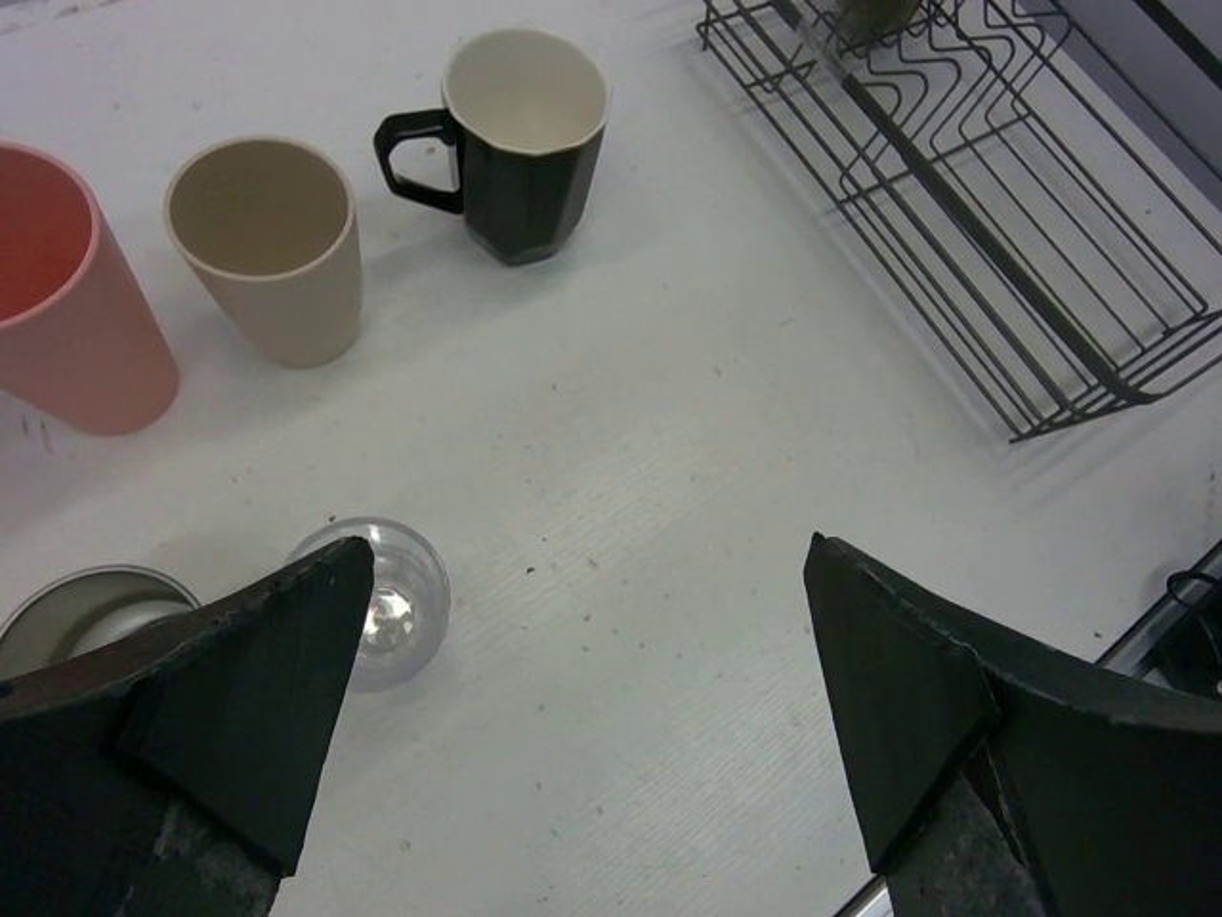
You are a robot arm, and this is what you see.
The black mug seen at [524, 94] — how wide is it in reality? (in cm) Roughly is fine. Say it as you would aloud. eight centimetres
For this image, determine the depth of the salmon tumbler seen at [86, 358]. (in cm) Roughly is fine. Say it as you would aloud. thirty-one centimetres
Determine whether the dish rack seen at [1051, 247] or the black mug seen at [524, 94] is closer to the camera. the black mug
